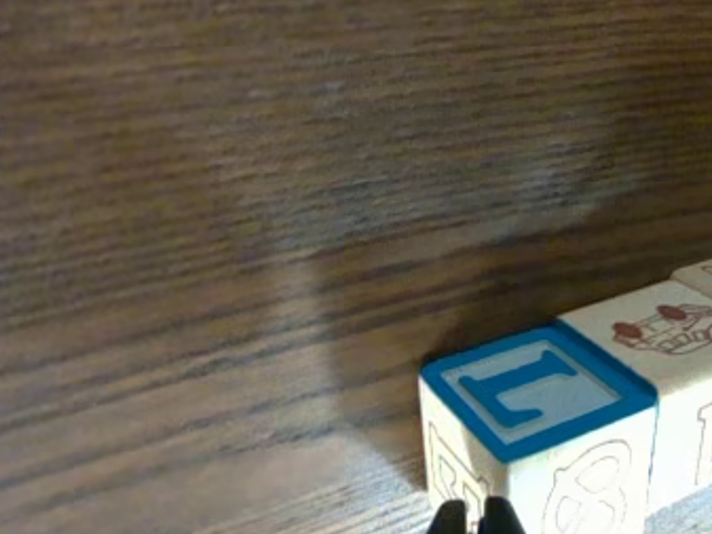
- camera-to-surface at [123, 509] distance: 11.2 cm
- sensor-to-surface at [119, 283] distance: 10.1 cm
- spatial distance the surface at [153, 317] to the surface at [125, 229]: 1.4 cm
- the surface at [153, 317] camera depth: 10.4 cm
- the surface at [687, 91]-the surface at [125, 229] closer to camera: the surface at [125, 229]
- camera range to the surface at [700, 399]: 10.8 cm
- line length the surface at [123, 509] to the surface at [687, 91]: 12.2 cm
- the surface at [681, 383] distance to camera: 10.6 cm
